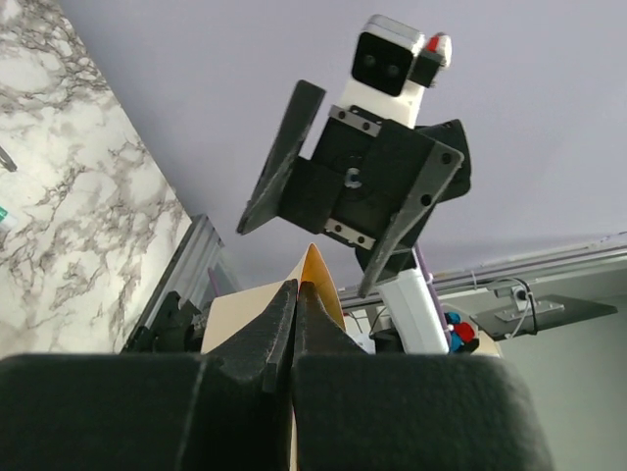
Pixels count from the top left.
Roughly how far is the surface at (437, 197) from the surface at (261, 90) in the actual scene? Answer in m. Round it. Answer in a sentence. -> The vector from the surface at (437, 197) to the surface at (261, 90) has a length of 0.47 meters.
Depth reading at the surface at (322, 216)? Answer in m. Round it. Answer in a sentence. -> The range from the camera to the surface at (322, 216) is 0.30 meters.
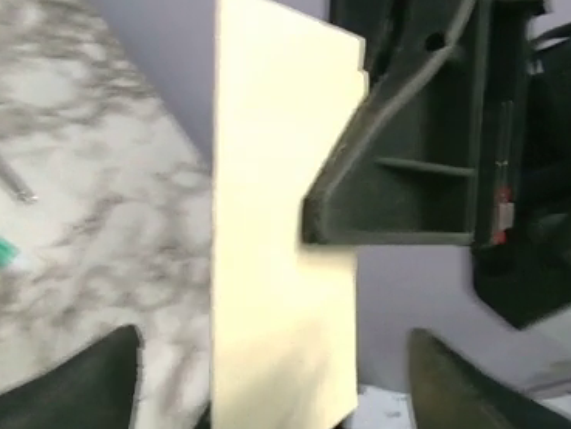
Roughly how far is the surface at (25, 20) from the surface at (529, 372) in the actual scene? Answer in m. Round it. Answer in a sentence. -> The vector from the surface at (25, 20) to the surface at (529, 372) has a length of 0.73 meters.
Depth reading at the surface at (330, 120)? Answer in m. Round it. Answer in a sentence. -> The range from the camera to the surface at (330, 120) is 0.16 meters.
